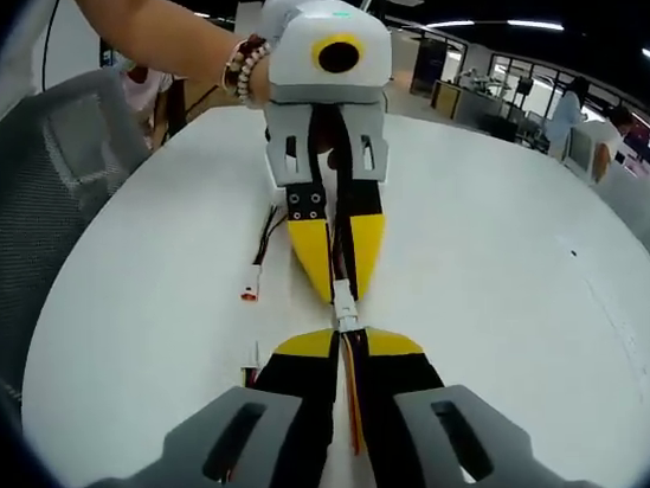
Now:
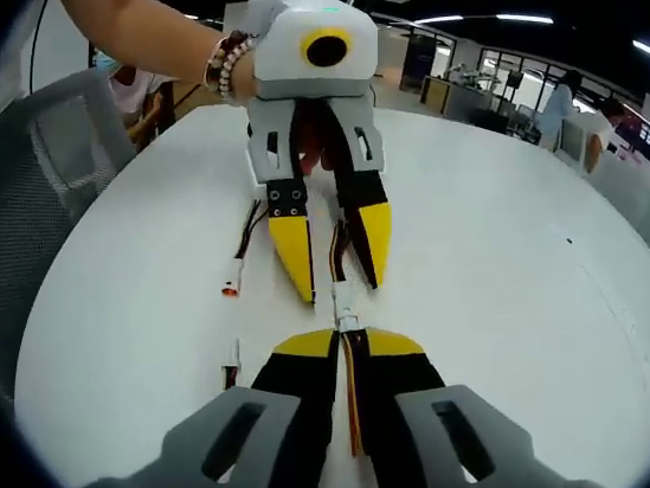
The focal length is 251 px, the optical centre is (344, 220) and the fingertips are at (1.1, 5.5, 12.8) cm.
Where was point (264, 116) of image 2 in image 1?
[281, 120]
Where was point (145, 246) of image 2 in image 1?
[160, 248]
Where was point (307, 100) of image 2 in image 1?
[322, 105]
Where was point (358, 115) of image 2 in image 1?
[368, 122]
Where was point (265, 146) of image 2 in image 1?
[284, 150]
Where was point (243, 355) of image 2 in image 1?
[261, 357]
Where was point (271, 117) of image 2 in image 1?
[289, 122]
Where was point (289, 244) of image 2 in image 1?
[309, 247]
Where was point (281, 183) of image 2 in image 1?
[300, 186]
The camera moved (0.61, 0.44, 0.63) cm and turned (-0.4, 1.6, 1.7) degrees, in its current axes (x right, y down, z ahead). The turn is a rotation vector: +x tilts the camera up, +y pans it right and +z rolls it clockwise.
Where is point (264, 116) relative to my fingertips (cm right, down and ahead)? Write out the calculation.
Same point in image 1: (281, 120)
Lens distortion: too large to triangulate
Depth ≈ 14.4 cm
Right of the camera ≈ -5.1 cm
Down from the camera ≈ -6.6 cm
Offset = (right, down, depth) - fingertips = (-5.1, -6.6, 14.4) - (1.1, 5.5, 12.8) = (-6.2, -12.1, 1.6) cm
Would the fingertips close on that exact spot? no
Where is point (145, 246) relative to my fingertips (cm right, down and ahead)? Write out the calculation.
Same point in image 1: (160, 248)
Lens distortion: too large to triangulate
Depth ≈ 15.0 cm
Right of the camera ≈ -15.7 cm
Down from the camera ≈ 2.1 cm
Offset = (right, down, depth) - fingertips = (-15.7, 2.1, 15.0) - (1.1, 5.5, 12.8) = (-16.8, -3.4, 2.2) cm
Would the fingertips close on that exact spot? no
